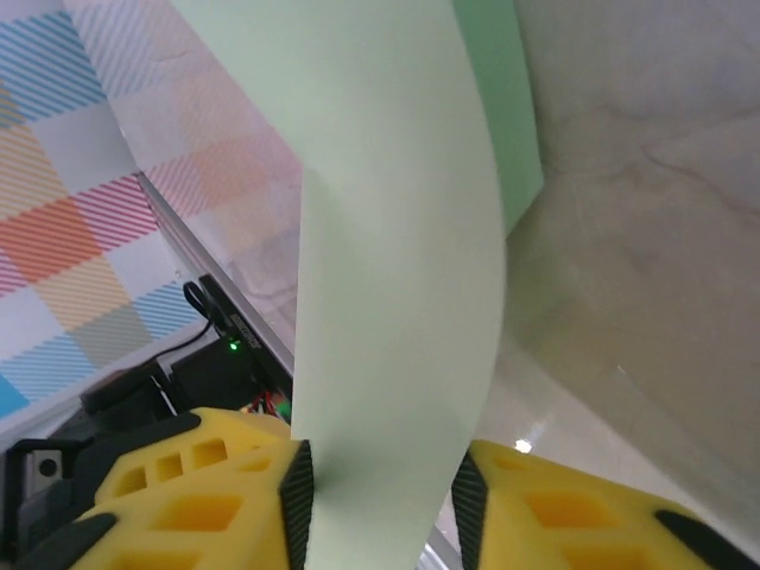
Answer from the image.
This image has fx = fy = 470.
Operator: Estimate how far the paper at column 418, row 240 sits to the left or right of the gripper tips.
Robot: right: 0.6cm
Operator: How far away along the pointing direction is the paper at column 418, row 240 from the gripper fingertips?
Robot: about 1.1cm
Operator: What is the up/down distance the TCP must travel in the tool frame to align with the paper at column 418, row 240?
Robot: up: 4.3cm
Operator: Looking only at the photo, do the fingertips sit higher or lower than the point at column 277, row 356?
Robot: lower
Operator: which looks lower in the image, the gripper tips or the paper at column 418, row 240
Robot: the gripper tips
